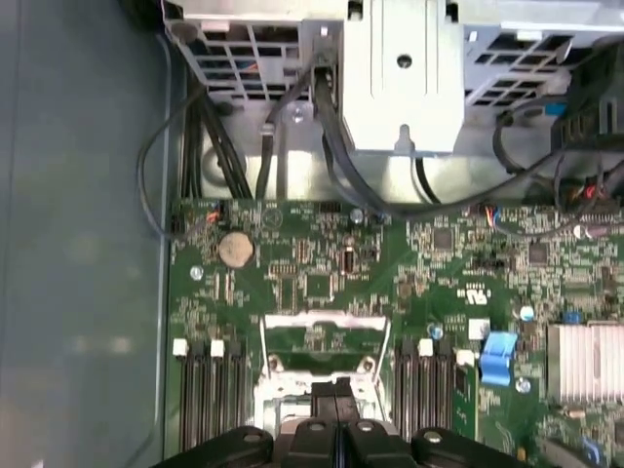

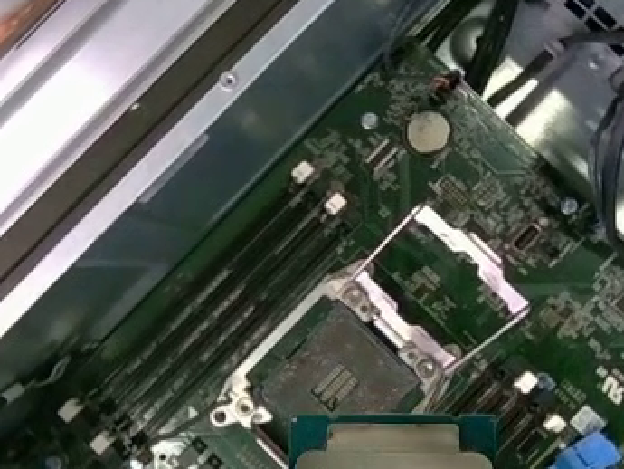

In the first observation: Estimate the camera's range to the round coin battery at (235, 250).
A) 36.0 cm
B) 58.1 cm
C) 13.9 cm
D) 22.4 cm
D) 22.4 cm
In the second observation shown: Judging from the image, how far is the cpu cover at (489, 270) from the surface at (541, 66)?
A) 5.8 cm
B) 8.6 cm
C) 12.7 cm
C) 12.7 cm
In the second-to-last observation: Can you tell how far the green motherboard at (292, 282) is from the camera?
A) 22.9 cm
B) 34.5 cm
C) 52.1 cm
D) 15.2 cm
A) 22.9 cm
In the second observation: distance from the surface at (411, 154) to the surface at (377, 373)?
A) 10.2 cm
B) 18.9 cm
A) 10.2 cm
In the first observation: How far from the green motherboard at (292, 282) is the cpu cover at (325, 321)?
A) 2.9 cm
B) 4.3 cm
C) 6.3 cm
A) 2.9 cm
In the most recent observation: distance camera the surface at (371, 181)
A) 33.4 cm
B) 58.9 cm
A) 33.4 cm
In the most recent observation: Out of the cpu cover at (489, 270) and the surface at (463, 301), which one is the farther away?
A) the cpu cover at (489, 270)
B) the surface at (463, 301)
B) the surface at (463, 301)
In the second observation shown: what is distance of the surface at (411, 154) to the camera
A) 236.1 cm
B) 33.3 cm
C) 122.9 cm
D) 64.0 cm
B) 33.3 cm
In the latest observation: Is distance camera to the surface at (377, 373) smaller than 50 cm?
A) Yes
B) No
A) Yes
